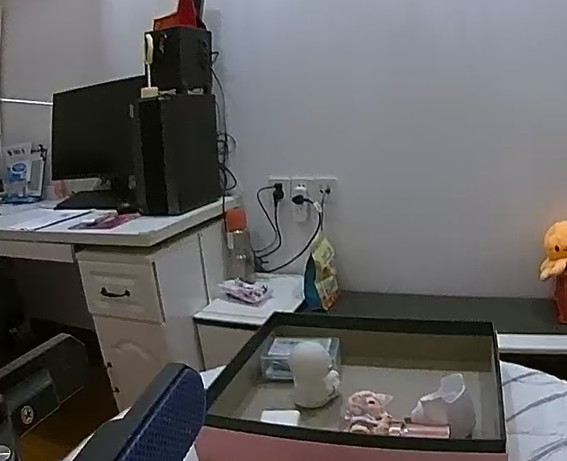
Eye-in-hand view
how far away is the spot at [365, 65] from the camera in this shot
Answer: 149.7 centimetres
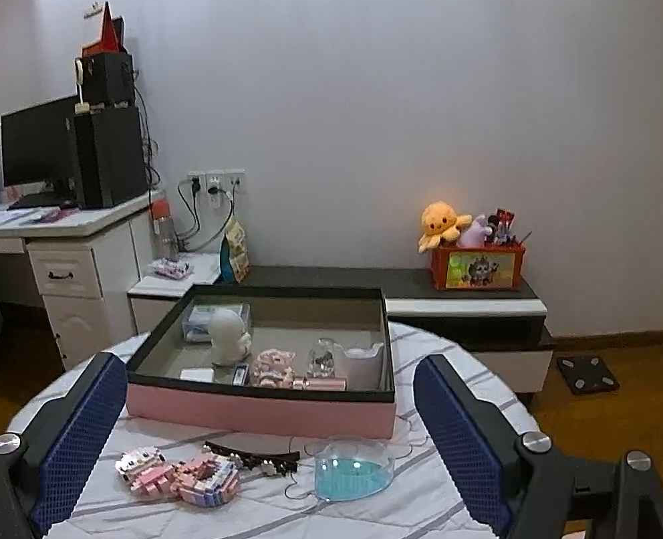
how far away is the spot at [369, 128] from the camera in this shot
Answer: 144.0 centimetres
